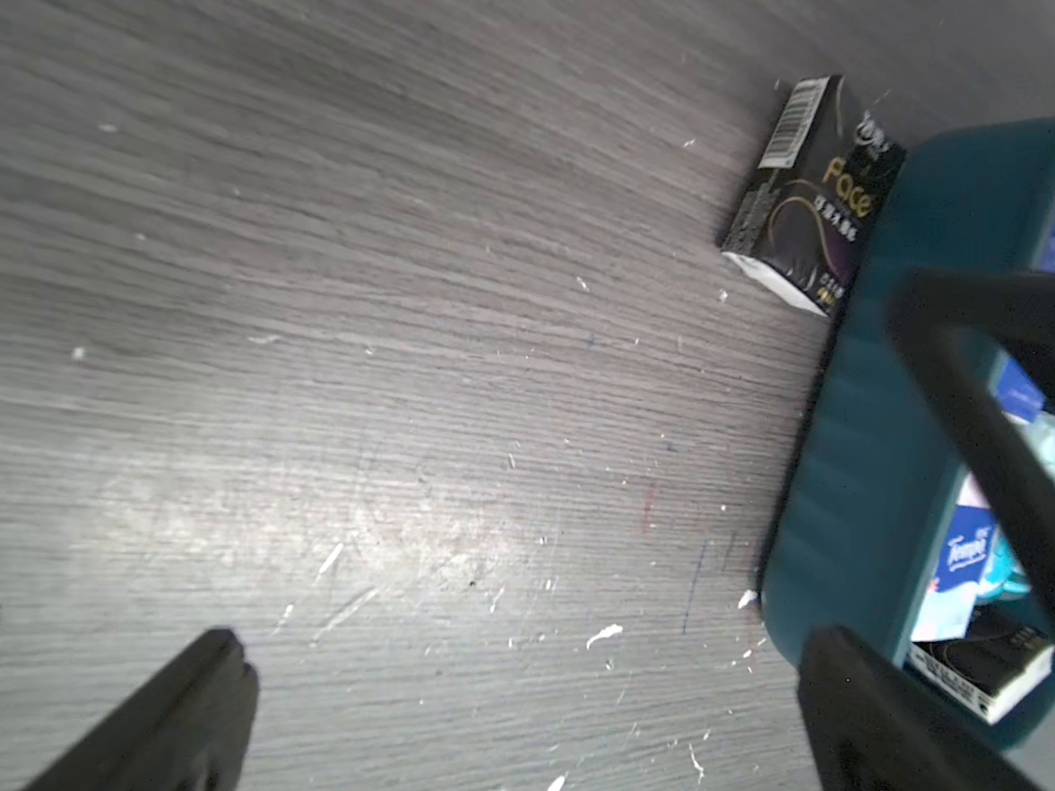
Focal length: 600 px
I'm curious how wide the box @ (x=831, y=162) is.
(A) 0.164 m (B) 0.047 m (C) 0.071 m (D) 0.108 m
B
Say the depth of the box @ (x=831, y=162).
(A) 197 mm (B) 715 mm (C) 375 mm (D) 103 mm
A
